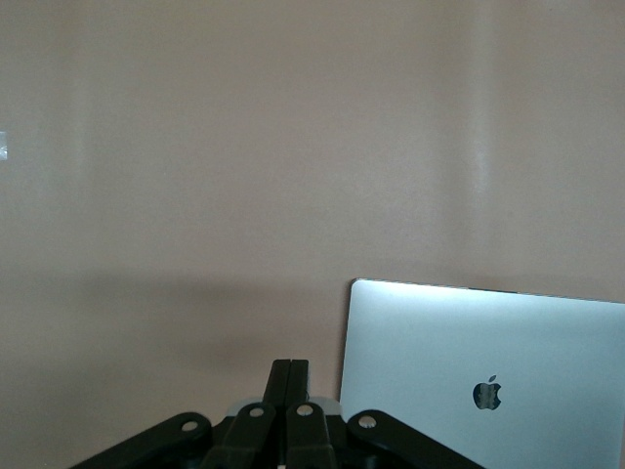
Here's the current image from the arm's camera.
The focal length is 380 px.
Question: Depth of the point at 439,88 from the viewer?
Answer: Roughly 399mm from the viewpoint.

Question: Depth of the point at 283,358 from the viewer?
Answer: Roughly 398mm from the viewpoint.

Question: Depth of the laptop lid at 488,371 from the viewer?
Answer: Roughly 397mm from the viewpoint.

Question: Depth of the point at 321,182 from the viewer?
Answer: Roughly 397mm from the viewpoint.

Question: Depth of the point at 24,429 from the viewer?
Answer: Roughly 390mm from the viewpoint.

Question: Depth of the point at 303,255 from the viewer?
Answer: Roughly 397mm from the viewpoint.

